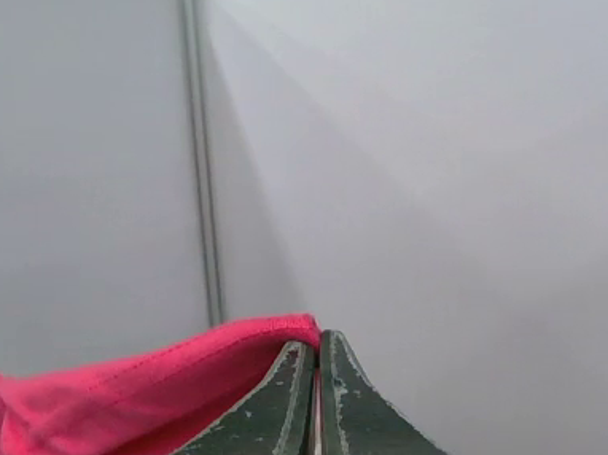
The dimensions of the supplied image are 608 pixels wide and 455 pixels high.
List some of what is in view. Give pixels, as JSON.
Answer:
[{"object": "cloth", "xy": [113, 398]}]

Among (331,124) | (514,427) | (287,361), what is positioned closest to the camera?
(287,361)

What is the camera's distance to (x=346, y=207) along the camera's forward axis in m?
1.045

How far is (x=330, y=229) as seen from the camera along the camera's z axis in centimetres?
107.6

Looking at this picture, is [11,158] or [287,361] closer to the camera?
[287,361]

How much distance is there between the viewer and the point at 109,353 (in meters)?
1.131

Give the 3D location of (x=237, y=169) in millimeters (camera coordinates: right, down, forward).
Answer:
(-123, -108, 1185)

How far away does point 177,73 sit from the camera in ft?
3.884

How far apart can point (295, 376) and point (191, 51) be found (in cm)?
114.4

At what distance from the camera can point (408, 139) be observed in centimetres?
94.6

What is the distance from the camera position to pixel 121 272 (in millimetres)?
1135

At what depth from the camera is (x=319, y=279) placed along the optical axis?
111.5 cm

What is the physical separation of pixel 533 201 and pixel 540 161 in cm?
5.5

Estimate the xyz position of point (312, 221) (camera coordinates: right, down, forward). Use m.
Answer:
(0.016, -0.009, 1.096)

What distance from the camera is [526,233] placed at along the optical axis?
2.818ft

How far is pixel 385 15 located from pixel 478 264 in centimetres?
39.3

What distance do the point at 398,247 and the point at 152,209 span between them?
0.469 metres

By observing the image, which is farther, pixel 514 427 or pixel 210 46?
pixel 210 46
